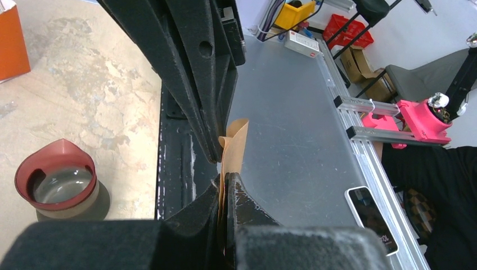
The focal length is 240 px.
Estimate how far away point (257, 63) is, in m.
0.710
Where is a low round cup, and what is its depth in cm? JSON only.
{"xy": [62, 152], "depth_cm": 29.4}
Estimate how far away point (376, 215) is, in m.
0.553
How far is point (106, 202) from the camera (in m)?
0.369
